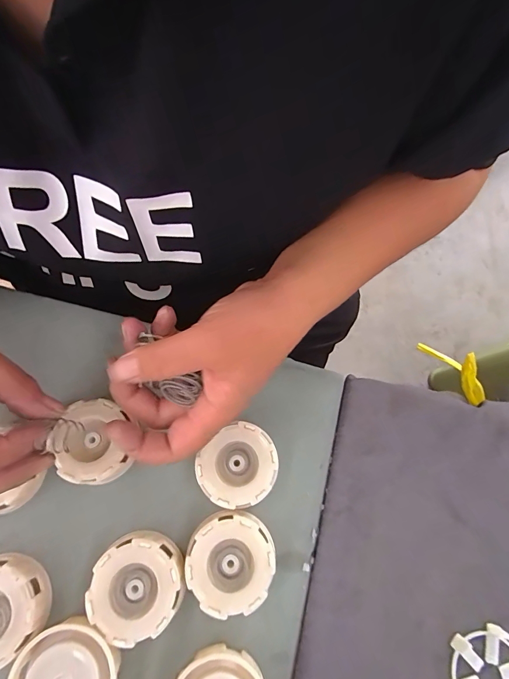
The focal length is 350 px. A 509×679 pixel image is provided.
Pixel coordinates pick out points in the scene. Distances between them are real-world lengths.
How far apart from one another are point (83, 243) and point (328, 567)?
0.947ft

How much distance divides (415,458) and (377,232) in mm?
178

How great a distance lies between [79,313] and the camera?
32.0 centimetres

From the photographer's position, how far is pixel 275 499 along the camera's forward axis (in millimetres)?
272

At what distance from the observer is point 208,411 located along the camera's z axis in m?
0.21

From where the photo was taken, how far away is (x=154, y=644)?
0.776ft

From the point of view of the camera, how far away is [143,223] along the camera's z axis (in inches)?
8.71

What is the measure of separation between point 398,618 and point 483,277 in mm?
1122

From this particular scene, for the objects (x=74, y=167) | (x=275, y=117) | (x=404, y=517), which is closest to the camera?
(x=74, y=167)

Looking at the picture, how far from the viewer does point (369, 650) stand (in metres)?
0.24

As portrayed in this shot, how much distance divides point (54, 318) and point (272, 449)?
0.727ft

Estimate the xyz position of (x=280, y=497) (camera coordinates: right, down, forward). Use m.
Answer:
(0.020, 0.122, 0.273)

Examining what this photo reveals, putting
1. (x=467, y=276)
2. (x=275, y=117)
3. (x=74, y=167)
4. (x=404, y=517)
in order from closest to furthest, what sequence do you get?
(x=74, y=167) → (x=275, y=117) → (x=404, y=517) → (x=467, y=276)

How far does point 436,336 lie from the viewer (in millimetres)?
1050

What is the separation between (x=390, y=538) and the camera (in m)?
0.26

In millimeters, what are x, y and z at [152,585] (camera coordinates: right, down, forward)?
(-69, 166, 238)

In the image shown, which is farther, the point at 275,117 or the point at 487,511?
the point at 487,511

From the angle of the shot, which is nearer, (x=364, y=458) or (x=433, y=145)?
(x=433, y=145)

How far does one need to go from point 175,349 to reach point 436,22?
0.642 ft

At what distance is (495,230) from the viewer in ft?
3.81

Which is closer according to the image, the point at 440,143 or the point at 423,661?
the point at 440,143

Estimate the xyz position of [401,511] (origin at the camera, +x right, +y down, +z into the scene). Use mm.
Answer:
(112, 131, 268)

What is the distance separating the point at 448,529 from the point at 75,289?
371 millimetres
